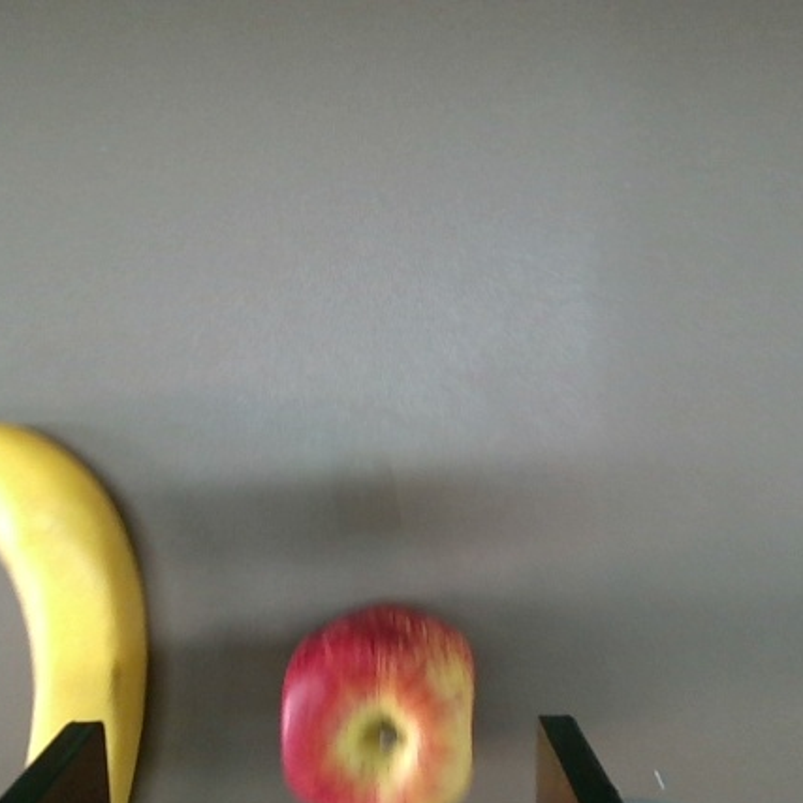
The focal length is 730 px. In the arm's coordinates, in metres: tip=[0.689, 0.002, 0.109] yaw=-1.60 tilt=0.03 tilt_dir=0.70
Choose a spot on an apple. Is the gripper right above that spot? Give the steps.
Apple: pixel (377, 685)
Where the gripper would land: (352, 600)
Offset right in the image ~ 0.010 m
Offset up in the image ~ -0.019 m
Image right, in the arm's axes = (cos(yaw), sin(yaw)) = (cos(-1.60), sin(-1.60)) = (-0.029, -1.000)
Image up, in the arm's axes = (-sin(yaw), cos(yaw)) = (1.000, -0.029)
Move = offset right * image right + offset up * image up = 0.010 * (-0.029, -1.000) + (-0.019) * (1.000, -0.029) = (-0.019, -0.009) m
Target = tip + move = (0.689, 0.002) + (-0.019, -0.009) = (0.670, -0.007) m
Distance to move = sqrt((-0.019)**2 + (-0.009)**2) = 0.021 m
Lined up (within 0.02 m)? 0.021 >= 0.02, so no
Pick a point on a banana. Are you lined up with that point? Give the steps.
Banana: pixel (31, 497)
Where the gripper would land: (352, 600)
Offset right in the image ~ -0.115 m
Offset up in the image ~ 0.044 m
Image right, in the arm's axes = (cos(yaw), sin(yaw)) = (cos(-1.60), sin(-1.60)) = (-0.029, -1.000)
Image up, in the arm's axes = (-sin(yaw), cos(yaw)) = (1.000, -0.029)
Move = offset right * image right + offset up * image up = -0.115 * (-0.029, -1.000) + 0.044 * (1.000, -0.029) = (0.047, 0.114) m
Target = tip + move = (0.689, 0.002) + (0.047, 0.114) = (0.736, 0.116) m
Distance to move = sqrt(0.047**2 + 0.114**2) = 0.123 m
Lined up (within 0.02 m)? 0.123 >= 0.02, so no
